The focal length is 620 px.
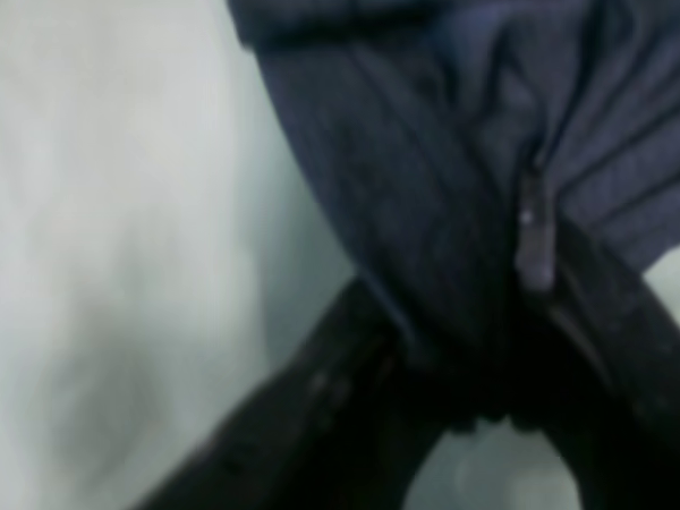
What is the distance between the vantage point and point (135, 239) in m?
0.178

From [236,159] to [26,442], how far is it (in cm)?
10.2

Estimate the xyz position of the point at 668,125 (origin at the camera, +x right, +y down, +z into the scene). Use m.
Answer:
(0.067, -0.027, 0.116)

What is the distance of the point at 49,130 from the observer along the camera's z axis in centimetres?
17.7

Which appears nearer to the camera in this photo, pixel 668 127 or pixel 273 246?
pixel 668 127

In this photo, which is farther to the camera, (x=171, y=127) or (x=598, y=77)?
(x=171, y=127)

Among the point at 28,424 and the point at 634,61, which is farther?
the point at 28,424

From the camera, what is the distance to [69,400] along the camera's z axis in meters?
0.193

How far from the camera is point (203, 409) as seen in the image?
0.183 meters

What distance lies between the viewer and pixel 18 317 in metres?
0.191

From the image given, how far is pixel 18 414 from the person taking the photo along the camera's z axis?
19.7cm

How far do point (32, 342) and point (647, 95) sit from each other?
0.559 ft

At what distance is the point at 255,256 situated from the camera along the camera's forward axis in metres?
0.169

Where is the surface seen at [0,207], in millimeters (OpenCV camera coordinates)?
(-84, -12, 185)

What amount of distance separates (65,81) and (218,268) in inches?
2.28

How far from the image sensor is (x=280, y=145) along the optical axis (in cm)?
16.0

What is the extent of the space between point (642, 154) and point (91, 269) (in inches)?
5.61

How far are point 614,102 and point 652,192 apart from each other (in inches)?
0.83

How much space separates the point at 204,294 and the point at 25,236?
48 mm

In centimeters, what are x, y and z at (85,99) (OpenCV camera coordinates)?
(-6.0, -3.9, 17.2)

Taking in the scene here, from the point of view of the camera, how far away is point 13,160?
181mm
